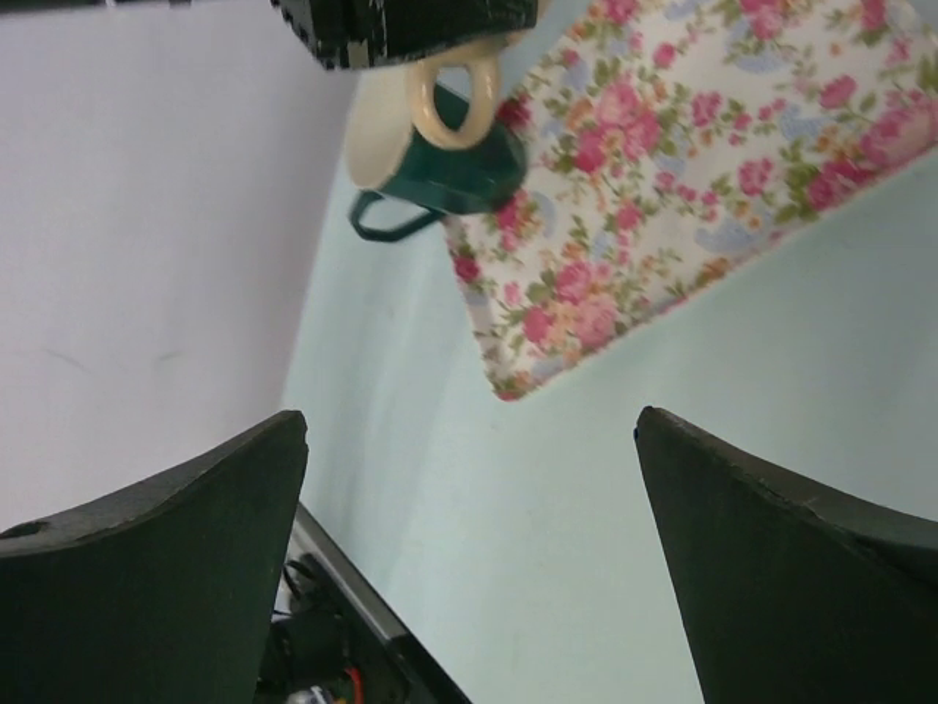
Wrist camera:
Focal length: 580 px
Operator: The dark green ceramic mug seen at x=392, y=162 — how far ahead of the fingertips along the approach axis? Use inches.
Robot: 9.1 inches
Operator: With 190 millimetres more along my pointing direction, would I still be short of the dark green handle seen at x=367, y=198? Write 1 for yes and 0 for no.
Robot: 1
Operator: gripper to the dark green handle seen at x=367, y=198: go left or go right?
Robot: left
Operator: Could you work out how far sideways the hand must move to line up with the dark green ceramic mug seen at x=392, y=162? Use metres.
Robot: 0.050 metres to the left
